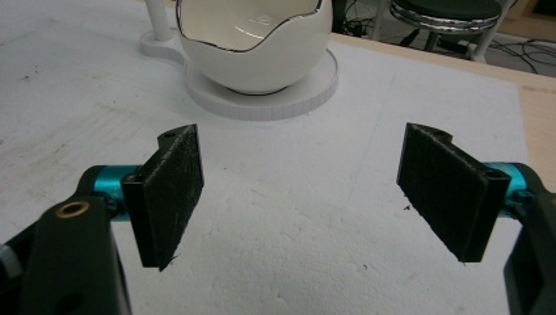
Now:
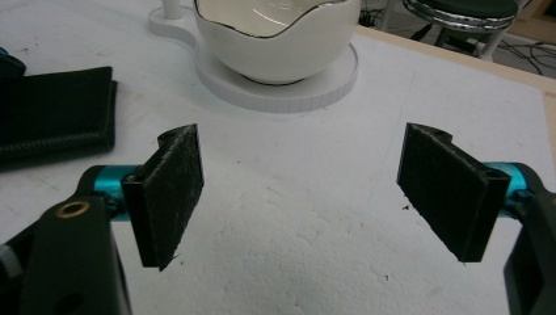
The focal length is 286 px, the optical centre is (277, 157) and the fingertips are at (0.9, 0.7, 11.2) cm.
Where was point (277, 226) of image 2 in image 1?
[261, 225]
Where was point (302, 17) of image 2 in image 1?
[275, 30]
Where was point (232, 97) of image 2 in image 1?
[219, 109]
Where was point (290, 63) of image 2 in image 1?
[269, 73]
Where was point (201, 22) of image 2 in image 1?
[184, 42]
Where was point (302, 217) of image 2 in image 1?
[285, 215]
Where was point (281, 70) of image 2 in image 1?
[262, 80]
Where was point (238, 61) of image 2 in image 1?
[221, 75]
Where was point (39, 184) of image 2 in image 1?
[39, 198]
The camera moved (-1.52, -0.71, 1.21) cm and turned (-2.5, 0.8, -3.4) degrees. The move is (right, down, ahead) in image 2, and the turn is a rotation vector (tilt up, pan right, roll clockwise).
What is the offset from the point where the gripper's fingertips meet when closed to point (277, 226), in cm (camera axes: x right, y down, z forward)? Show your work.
Match in image 1: (261, 225)
Lens distortion: small
Corrected for the turn = (261, 225) rotated by (2.5, -0.8, 3.4) degrees = (254, 211)
Shift in x = 254 − 277 = -23 px
Pixels from centre = 254 − 277 = -23 px
Depth = (focal length × move right − pixels from centre × move ahead) ÷ shift = (286 × (-1.52) − (-23) × 1.21) ÷ (-23) = (-434.72 − (-27.83)) ÷ (-23) = -406.89 ÷ (-23) = 17.7 cm
Right of the camera = (x − centre x) × depth ÷ focal length = (277 − 277) × 17.7 ÷ 286 = 0.0 cm
Down from the camera = (y − centre y) × depth ÷ focal length = (226 − 157) × 17.7 ÷ 286 = 4.3 cm
From the fingertips = (right, down, depth) − fingertips = (0.0, 4.3, 17.7) − (0.9, 0.7, 11.2) = (-0.9, 3.6, 6.5) cm
Would the fingertips close on that exact spot? no
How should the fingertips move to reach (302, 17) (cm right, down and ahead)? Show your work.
Match in image 1: (275, 30)
Lens distortion: small
Corrected for the turn = (275, 30) rotated by (2.5, -0.8, 3.4) degrees = (279, 15)
Shift in x = 279 − 302 = -23 px
Pixels from centre = 279 − 277 = 2 px
Depth = (focal length × move right − pixels from centre × move ahead) ÷ shift = (286 × (-1.52) − 2 × 1.21) ÷ (-23) = (-434.72 − 2.42) ÷ (-23) = -437.14 ÷ (-23) = 19.0 cm
Right of the camera = (x − centre x) × depth ÷ focal length = (302 − 277) × 19.0 ÷ 286 = 1.7 cm
Down from the camera = (y − centre y) × depth ÷ focal length = (17 − 157) × 19.0 ÷ 286 = -9.3 cm
From the fingertips = (right, down, depth) − fingertips = (1.7, -9.3, 19.0) − (0.9, 0.7, 11.2) = (0.8, -10.0, 7.8) cm
Would the fingertips close on that exact spot? no
